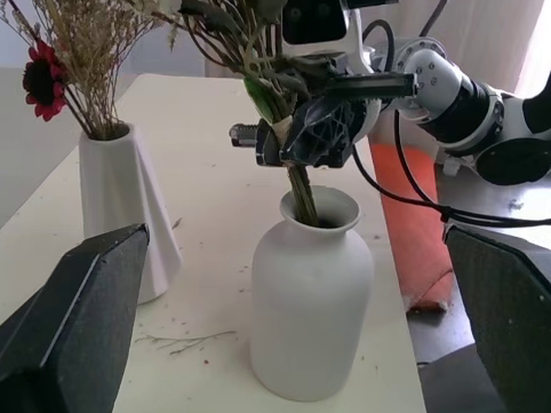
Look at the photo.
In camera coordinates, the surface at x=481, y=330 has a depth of 9.0 centimetres.
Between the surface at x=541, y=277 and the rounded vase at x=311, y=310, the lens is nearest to the surface at x=541, y=277.
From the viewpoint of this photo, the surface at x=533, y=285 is 7.4 centimetres away.
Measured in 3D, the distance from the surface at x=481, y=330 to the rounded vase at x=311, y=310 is 17.4 centimetres.
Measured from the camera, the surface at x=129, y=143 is 30.9 centimetres away.
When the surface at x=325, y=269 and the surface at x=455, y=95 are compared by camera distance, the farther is the surface at x=455, y=95.
